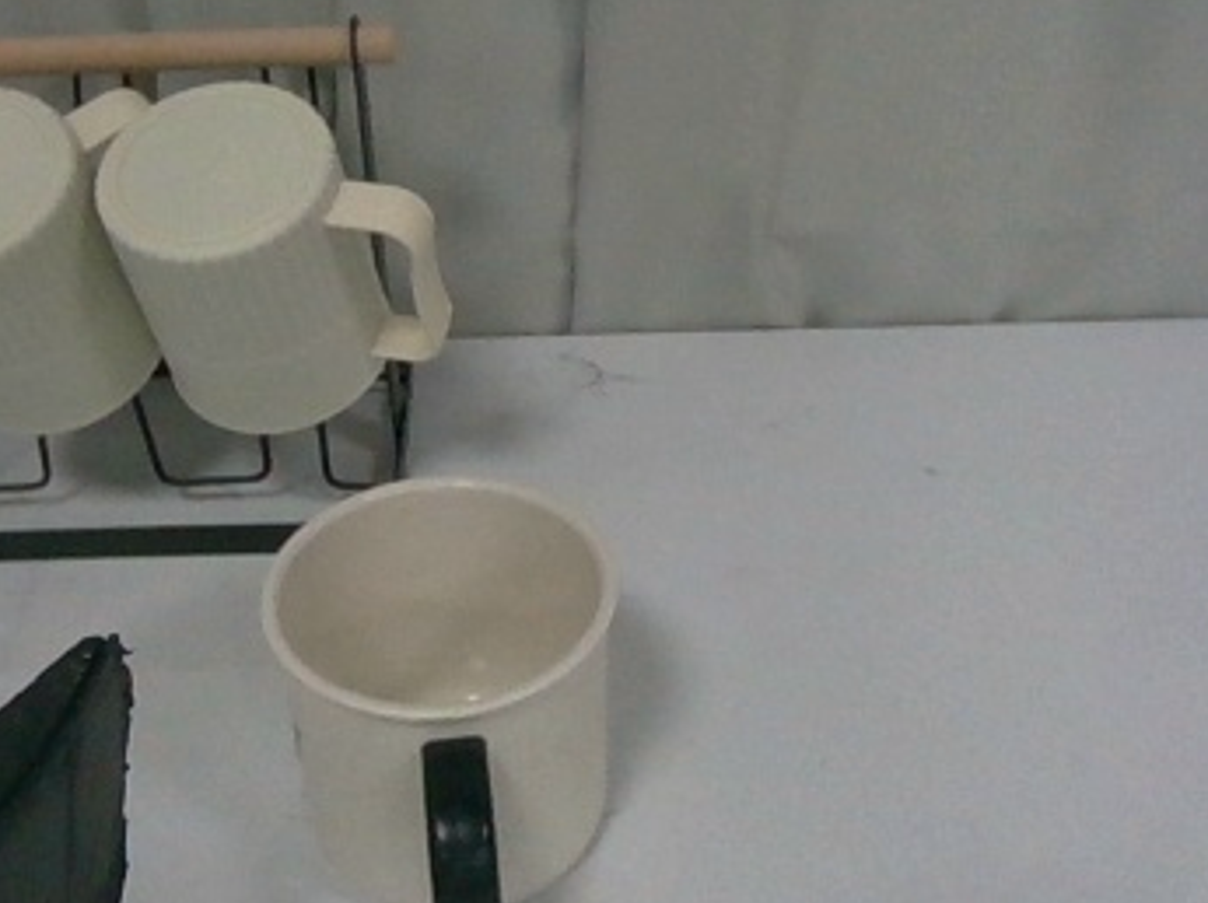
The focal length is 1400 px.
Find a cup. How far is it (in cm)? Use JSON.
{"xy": [435, 614], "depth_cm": 43.5}
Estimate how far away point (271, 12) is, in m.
0.528
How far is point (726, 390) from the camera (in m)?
0.611
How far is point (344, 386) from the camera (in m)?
0.480
